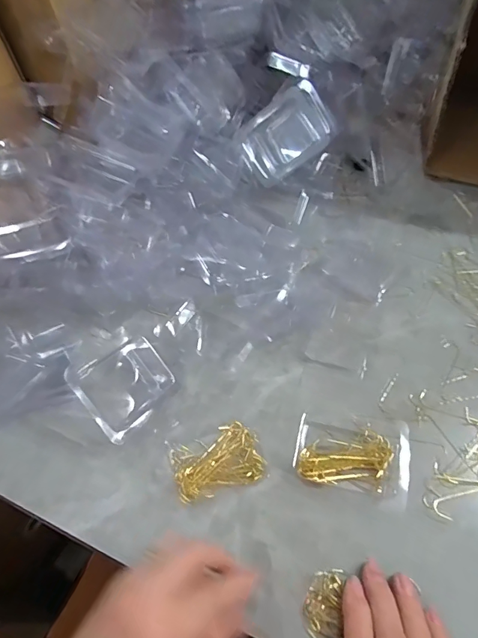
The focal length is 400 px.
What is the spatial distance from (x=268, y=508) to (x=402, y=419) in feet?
0.454

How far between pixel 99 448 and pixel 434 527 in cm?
27.5

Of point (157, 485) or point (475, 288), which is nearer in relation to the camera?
point (157, 485)

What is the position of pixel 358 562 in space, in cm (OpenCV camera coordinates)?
(8.6, 17.5, 29.0)

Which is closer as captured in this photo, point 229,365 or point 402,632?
point 402,632

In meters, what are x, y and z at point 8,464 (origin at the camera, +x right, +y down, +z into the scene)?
(-0.198, 0.124, 0.346)

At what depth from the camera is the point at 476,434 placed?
340mm

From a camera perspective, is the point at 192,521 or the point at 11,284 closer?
the point at 192,521

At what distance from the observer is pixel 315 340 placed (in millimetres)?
406

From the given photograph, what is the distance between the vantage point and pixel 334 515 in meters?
0.309

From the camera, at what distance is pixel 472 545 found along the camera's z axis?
29.1 centimetres

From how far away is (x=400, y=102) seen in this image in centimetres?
57.7

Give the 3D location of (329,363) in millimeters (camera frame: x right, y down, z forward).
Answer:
(88, 43, 391)

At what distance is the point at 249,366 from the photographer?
395mm

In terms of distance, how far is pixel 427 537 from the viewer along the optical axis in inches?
11.63

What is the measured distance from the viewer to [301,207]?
50.6 centimetres

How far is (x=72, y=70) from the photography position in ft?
1.488

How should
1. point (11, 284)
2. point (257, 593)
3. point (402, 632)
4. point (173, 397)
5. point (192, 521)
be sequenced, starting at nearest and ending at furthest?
1. point (402, 632)
2. point (257, 593)
3. point (192, 521)
4. point (173, 397)
5. point (11, 284)

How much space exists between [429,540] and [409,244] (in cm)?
31.5

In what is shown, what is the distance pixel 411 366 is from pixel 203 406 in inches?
7.88

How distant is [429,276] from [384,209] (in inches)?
4.67

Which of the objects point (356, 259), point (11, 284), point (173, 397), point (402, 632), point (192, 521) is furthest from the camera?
point (356, 259)

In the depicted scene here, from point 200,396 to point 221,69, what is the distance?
411mm
